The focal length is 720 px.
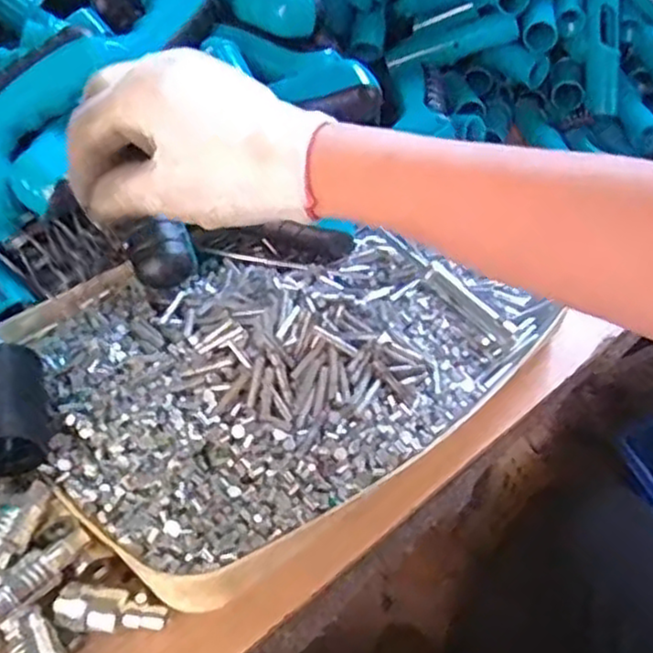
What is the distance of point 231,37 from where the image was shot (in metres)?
0.565

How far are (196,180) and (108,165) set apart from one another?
5.4 cm

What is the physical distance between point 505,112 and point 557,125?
0.056 metres

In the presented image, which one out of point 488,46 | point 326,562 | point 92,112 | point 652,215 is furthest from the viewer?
point 488,46

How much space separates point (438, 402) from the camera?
41.0 centimetres

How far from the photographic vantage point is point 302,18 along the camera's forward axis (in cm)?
55.0

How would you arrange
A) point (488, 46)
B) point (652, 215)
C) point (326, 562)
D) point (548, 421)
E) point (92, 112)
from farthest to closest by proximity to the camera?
point (548, 421), point (488, 46), point (326, 562), point (92, 112), point (652, 215)

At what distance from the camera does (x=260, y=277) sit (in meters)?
0.463

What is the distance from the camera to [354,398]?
1.309 ft

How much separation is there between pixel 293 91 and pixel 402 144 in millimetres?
226

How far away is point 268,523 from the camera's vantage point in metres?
0.357

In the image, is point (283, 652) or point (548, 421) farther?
point (548, 421)

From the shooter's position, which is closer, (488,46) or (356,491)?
(356,491)

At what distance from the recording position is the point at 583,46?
0.647m

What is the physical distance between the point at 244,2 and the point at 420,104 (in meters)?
0.156

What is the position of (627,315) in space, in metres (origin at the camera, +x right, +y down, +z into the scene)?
(0.138, -0.005, 0.315)

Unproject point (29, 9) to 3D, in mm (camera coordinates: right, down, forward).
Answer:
(-208, -226, 550)

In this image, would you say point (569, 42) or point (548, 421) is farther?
point (548, 421)

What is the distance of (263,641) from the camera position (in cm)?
37.4

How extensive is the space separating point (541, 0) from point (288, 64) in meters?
0.246

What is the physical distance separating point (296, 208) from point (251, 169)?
0.025 m

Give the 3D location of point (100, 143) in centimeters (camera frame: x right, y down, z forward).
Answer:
(-10.1, -8.4, 34.7)

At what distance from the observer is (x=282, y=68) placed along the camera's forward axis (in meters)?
0.549
